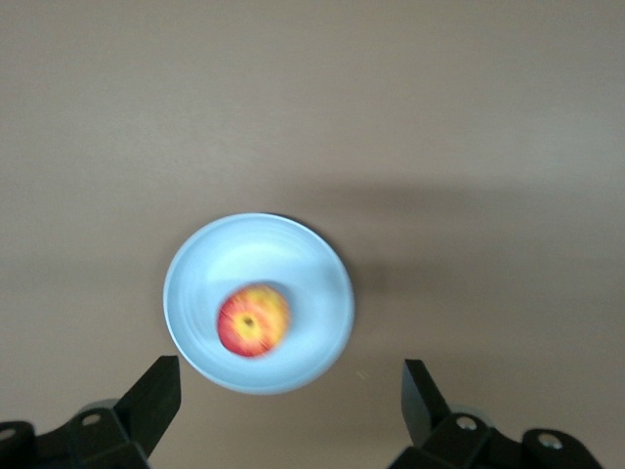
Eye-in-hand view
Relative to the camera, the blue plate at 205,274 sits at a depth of 415 mm.
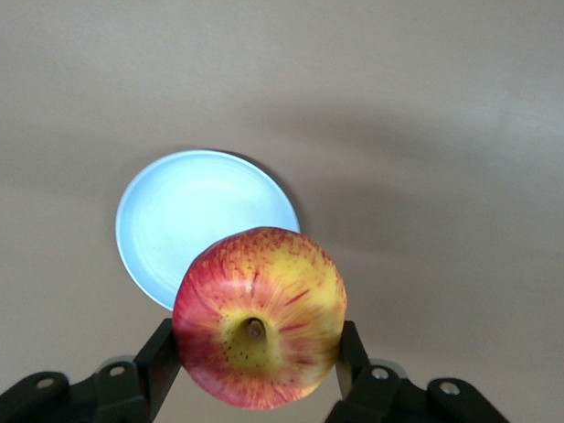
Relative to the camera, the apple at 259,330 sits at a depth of 136 mm.
